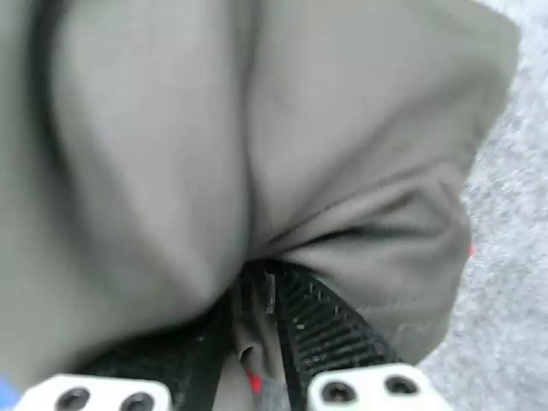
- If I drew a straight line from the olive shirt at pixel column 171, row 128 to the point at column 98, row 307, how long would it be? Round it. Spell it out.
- Two inches
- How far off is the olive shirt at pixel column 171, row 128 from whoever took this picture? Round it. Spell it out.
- Five inches
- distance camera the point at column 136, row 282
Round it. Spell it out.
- Five inches
